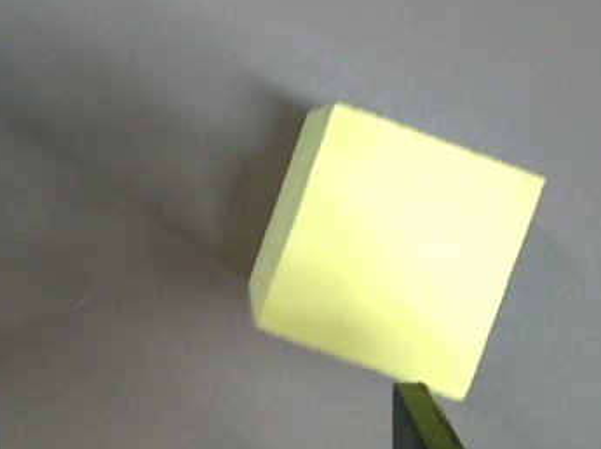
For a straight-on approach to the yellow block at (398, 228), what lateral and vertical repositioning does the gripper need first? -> 5.2 centimetres right; 3.7 centimetres up
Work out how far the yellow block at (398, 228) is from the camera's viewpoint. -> 17.5 centimetres
